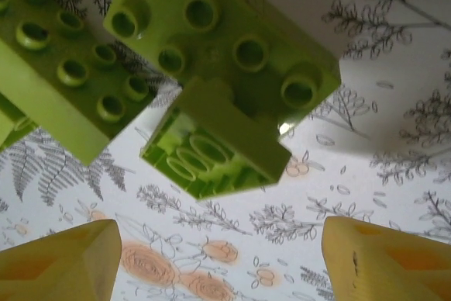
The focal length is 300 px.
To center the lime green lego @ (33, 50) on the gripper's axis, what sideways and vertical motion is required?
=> Left 5.7 cm, up 5.1 cm.
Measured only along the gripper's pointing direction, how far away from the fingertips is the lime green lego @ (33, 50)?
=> 2.2 cm.
